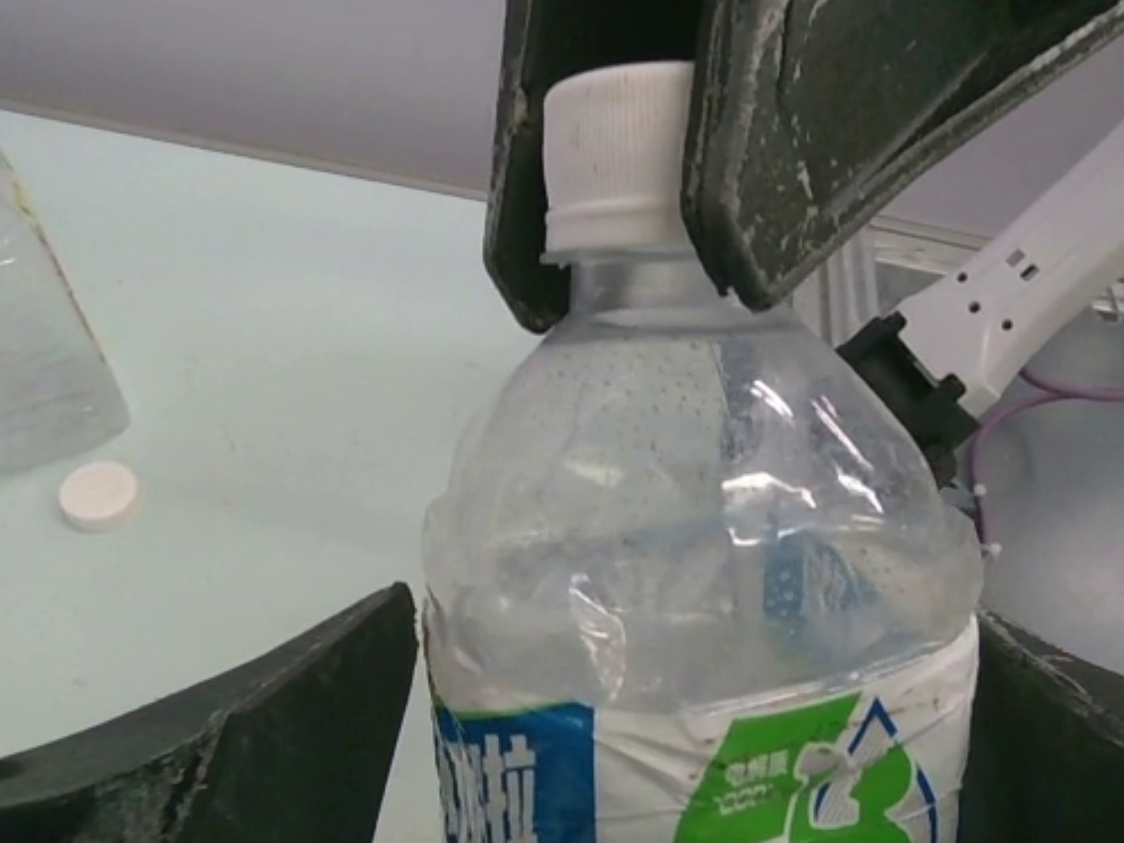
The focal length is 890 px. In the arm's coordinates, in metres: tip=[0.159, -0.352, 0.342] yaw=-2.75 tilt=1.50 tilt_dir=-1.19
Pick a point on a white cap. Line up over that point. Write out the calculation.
White cap: pixel (612, 118)
Going straight down, the gripper lands at: (663, 610)
Offset right in the picture ≈ -0.019 m
Offset up in the picture ≈ 0.017 m
Picture right, in the arm's axes = (cos(yaw), sin(yaw)) = (cos(-2.75), sin(-2.75)) = (-0.924, -0.382)
Picture up, in the arm's axes = (-sin(yaw), cos(yaw)) = (0.382, -0.924)
Move = offset right · picture right + offset up · picture up = -0.019 · (-0.924, -0.382) + 0.017 · (0.382, -0.924) = (0.024, -0.008) m
Target = tip + move = (0.159, -0.352) + (0.024, -0.008) = (0.183, -0.360) m
Distance to move = √(0.024² + (-0.008)²) = 0.025 m
Already lined up (within 0.02 m)? 0.025 ≥ 0.02, so no
